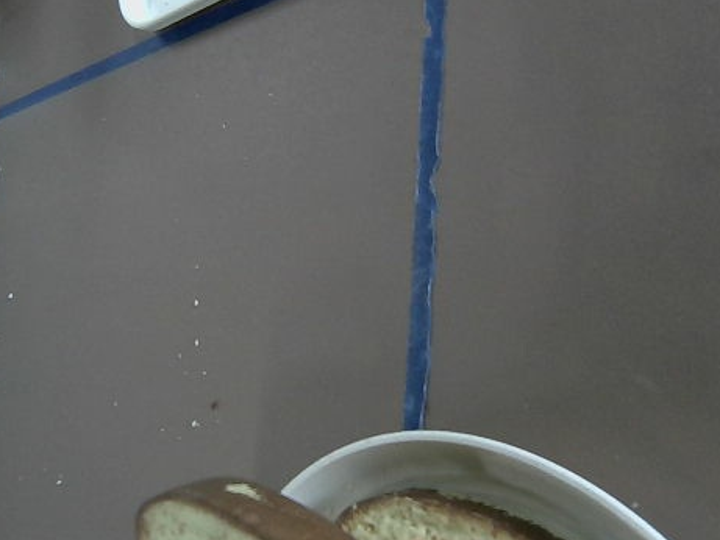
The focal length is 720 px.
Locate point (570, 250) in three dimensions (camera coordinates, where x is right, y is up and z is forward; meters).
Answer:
(0.066, 0.006, 0.234)

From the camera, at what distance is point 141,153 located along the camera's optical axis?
1.302ft

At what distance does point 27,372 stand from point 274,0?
279 millimetres

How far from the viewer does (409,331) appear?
0.268 m

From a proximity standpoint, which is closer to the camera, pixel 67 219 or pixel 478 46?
pixel 478 46

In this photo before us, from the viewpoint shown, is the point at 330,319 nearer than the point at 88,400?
Yes

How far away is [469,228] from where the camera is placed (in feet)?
0.848

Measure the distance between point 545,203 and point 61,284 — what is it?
0.313 m

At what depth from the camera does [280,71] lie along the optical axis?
33.3 cm

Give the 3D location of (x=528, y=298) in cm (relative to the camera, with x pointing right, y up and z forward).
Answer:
(5.5, -1.0, 24.1)

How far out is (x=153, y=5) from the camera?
0.398m

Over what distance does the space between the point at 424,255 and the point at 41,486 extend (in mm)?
295

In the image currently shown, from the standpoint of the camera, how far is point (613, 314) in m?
0.223

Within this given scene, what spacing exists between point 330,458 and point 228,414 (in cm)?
9.3

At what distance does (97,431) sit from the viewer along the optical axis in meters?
0.389

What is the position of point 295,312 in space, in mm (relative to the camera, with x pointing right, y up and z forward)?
(-27, -18, 305)

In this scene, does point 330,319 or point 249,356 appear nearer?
point 330,319

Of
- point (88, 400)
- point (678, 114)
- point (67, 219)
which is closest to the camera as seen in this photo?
point (678, 114)

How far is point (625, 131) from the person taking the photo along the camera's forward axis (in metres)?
0.229

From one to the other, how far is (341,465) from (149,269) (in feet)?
0.604

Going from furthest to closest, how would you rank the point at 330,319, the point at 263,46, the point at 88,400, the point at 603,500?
the point at 88,400 > the point at 263,46 > the point at 330,319 > the point at 603,500

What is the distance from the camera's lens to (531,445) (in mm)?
233

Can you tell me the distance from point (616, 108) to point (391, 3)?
109mm
